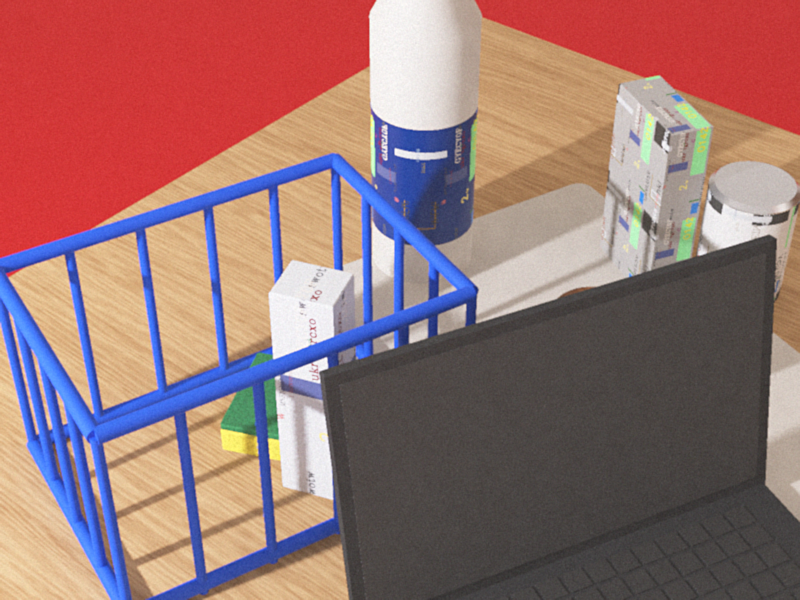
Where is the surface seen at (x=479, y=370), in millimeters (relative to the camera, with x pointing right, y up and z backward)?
(49, -43, -840)

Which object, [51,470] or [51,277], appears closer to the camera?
[51,470]

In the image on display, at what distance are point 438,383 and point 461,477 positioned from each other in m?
0.074

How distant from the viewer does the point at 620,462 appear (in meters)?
0.922

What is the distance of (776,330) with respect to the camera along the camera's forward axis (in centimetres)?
114.4

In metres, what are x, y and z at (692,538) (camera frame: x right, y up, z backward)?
(0.202, -0.164, -0.949)

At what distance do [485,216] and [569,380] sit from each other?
16.44 inches

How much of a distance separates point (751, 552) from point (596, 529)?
108mm

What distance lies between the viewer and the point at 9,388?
108.6 cm

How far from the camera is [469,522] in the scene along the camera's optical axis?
886 mm

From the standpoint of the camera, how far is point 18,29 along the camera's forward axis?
11.084 feet

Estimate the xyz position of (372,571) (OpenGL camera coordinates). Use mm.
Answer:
(-17, -171, -868)

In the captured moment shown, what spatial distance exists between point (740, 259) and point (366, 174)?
0.508 m

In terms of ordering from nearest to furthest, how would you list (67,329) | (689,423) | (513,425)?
(513,425), (689,423), (67,329)

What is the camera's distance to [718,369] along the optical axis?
0.926 m

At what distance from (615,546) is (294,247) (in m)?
0.434

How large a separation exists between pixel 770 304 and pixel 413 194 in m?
0.330

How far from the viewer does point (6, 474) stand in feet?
3.326

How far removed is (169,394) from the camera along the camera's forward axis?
3.499 feet

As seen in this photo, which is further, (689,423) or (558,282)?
(558,282)

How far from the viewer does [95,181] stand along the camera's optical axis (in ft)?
9.384

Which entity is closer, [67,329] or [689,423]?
[689,423]

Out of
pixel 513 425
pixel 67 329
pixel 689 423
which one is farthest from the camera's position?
pixel 67 329
